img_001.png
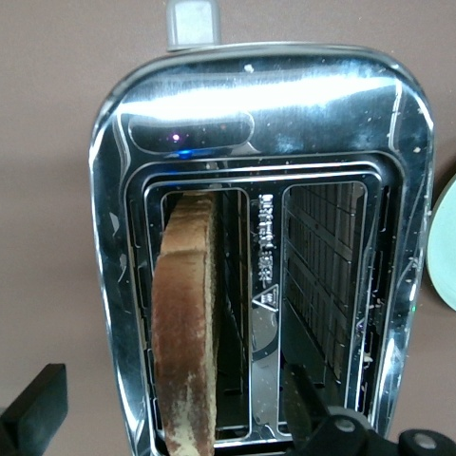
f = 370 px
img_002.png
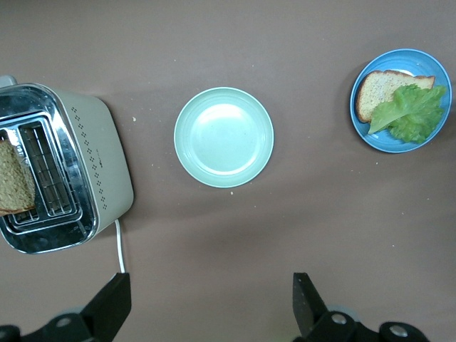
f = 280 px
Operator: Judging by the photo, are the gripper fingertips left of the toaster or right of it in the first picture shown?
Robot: left
